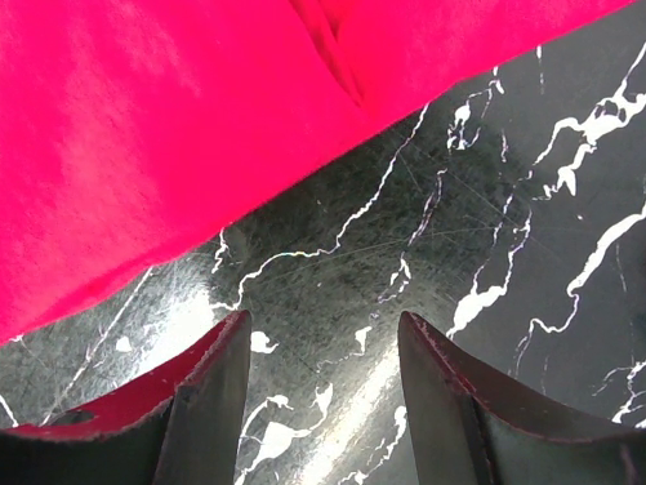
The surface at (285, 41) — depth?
18.0 centimeters
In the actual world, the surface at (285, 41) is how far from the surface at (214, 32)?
2.5 centimeters
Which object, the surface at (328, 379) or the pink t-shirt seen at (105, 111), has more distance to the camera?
the surface at (328, 379)
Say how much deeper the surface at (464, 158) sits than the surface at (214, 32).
3.9 centimeters
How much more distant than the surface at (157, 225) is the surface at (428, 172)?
3.2 centimeters
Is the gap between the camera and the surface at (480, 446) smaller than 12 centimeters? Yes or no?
yes
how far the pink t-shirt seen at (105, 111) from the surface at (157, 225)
4.3 centimeters
